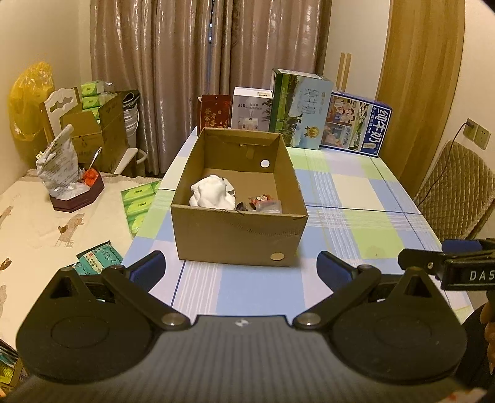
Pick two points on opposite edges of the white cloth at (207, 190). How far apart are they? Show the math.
Actual span ≈ 7.5 cm
Endpoints: (190, 189), (229, 193)
Span in the image = √((229 − 190)² + (193 − 189)²) = 39 px
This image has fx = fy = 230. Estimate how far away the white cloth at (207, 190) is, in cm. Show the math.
Depth = focal length × actual span ÷ span in the image = 230 × 7.5 ÷ 39 = 44.2 cm
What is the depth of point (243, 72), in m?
1.478
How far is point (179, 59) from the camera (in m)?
1.434
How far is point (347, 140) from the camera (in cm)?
83.0
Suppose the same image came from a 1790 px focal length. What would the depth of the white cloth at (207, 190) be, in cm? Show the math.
Depth = focal length × actual span ÷ span in the image = 1790 × 7.5 ÷ 39 = 344.2 cm
